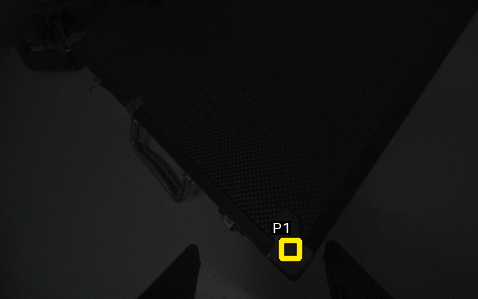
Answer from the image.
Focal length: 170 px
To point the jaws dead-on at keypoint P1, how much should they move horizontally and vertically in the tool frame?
1.8 cm to the right / 1.3 cm up

